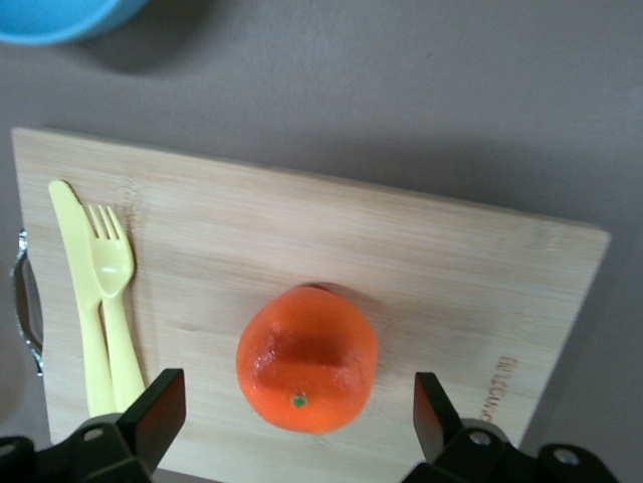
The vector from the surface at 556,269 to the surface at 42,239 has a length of 30.1 cm.
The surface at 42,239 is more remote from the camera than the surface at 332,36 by 4.2 cm.
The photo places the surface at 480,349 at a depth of 23.1 cm.
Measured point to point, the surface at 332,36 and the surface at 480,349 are 19.3 cm apart.
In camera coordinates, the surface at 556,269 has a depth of 20.9 cm.
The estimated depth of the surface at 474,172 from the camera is 21.0 cm.
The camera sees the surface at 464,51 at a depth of 19.2 cm.
